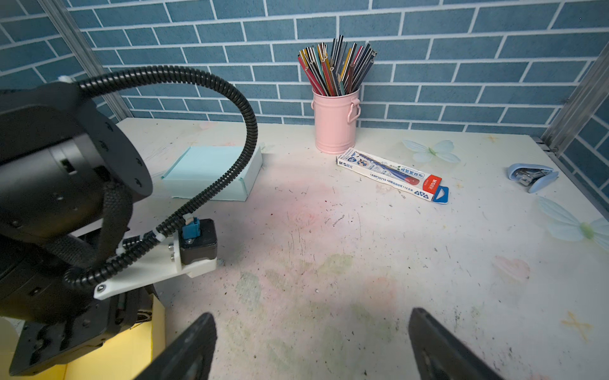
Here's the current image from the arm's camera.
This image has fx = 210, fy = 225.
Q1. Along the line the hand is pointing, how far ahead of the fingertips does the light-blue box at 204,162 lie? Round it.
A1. About 33 centimeters.

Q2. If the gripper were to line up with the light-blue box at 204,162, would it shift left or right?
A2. Confirmed: left.

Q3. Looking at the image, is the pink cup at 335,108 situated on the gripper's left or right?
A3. Hmm, right.

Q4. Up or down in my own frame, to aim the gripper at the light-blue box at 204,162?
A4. It's down in the gripper's frame.

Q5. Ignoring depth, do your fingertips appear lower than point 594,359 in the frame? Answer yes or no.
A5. No.

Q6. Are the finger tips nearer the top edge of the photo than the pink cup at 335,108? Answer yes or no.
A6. No.

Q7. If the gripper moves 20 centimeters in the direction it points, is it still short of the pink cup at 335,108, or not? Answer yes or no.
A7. Yes.

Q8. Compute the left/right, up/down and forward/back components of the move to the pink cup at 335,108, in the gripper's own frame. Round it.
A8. You'd move 5 centimeters to the right, 5 centimeters up and 37 centimeters forward.

